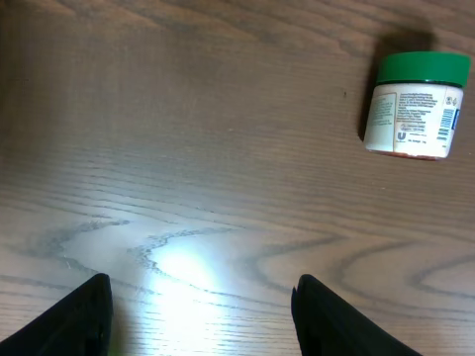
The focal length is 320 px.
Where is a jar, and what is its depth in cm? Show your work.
Pixel: (423, 77)
Edges: (404, 156), (428, 51)
Size in pixels = √((428 − 404)² + (156 − 51)²) = 108 px
Physical size ≈ 8.3 cm
Depth = focal length × physical size / size in pixels = 320 × 8.3 / 108 = 24.6 cm
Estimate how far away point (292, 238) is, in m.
0.335
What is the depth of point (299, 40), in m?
0.295
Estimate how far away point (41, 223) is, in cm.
30.9
